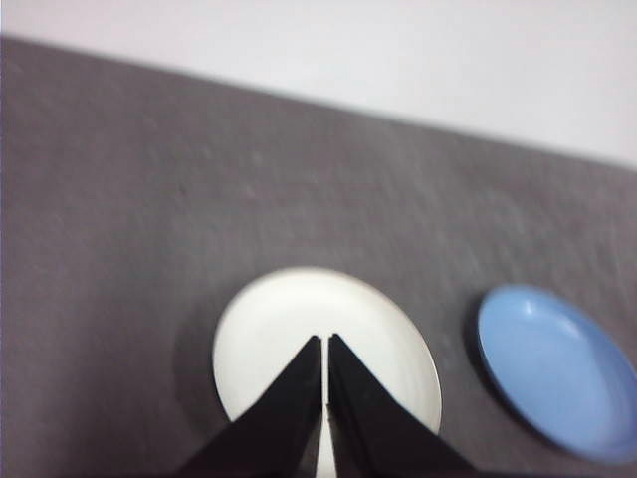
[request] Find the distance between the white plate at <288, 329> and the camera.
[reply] Along the camera's viewing axis, the white plate at <288, 329> is 0.423 meters out.
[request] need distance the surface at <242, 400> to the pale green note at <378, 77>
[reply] I don't see a pale green note.
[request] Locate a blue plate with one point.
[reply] <553, 368>
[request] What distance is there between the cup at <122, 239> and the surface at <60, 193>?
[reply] I don't see any cup in this image.
